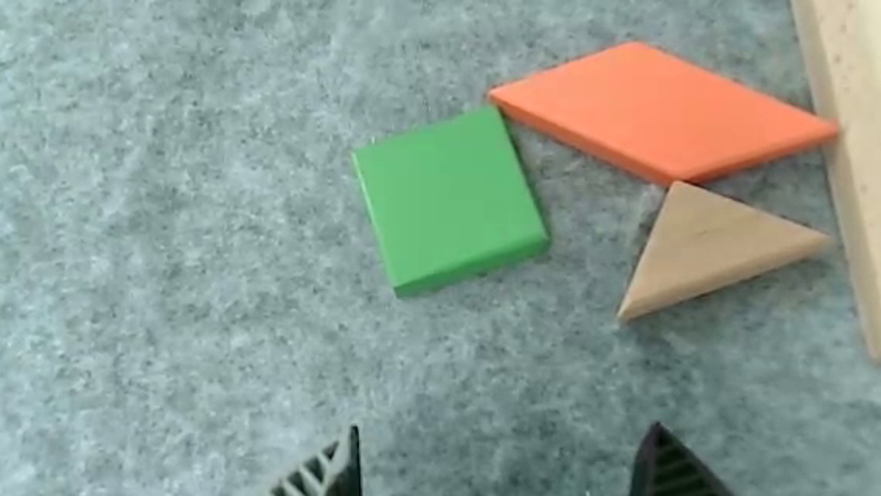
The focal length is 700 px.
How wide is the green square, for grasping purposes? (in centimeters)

3.2

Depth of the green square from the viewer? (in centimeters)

14.4

